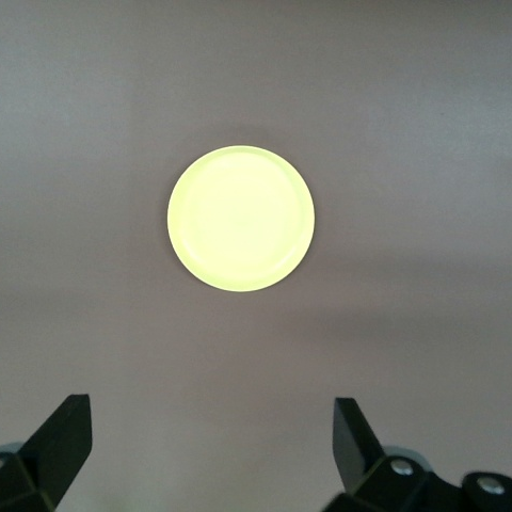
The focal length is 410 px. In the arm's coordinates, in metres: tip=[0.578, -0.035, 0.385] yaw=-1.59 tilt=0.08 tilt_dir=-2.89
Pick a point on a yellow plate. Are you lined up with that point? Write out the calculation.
Yellow plate: at (239, 208)
Going straight down, the gripper lands at: (225, 246)
Error right in the image ≈ 0.019 m
Error up in the image ≈ 0.049 m
Image right, in the arm's axes = (cos(yaw), sin(yaw)) = (cos(-1.59), sin(-1.59)) = (-0.019, -1.000)
Image up, in the arm's axes = (-sin(yaw), cos(yaw)) = (1.000, -0.019)
Move = error right × image right + error up × image up = 0.019 × (-0.019, -1.000) + 0.049 × (1.000, -0.019) = (0.049, -0.020) m
Goal = tip + move = (0.578, -0.035) + (0.049, -0.020) = (0.627, -0.055) m
Length of the move = √(0.049² + (-0.020)²) = 0.053 m
Lined up (within 0.02 m)? 0.053 ≥ 0.02, so no
